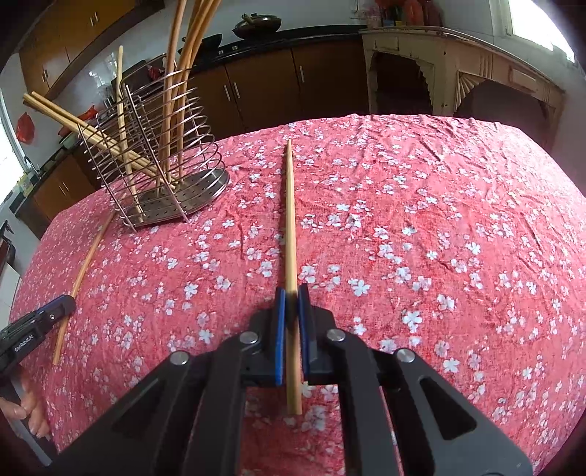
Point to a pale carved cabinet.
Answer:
(457, 73)

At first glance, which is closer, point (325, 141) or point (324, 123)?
point (325, 141)

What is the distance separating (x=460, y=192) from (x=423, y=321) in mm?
133

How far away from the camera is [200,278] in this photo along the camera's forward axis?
150mm

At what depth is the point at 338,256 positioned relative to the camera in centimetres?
14.2

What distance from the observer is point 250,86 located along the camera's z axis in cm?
104.0

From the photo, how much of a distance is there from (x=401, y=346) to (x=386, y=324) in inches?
0.59

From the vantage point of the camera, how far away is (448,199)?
158mm

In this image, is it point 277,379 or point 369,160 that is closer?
point 277,379

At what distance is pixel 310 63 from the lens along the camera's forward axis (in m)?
0.95

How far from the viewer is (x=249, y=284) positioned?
141 mm

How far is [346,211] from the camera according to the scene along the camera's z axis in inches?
6.56

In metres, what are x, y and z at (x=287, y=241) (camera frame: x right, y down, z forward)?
(-0.003, 0.002, 0.151)

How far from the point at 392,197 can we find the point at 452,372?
0.452ft

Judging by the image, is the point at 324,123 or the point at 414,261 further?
the point at 324,123

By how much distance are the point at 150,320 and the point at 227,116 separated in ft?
4.39

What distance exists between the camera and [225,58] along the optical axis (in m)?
0.88

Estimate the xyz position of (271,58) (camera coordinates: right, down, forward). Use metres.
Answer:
(-0.113, -0.967, 0.916)
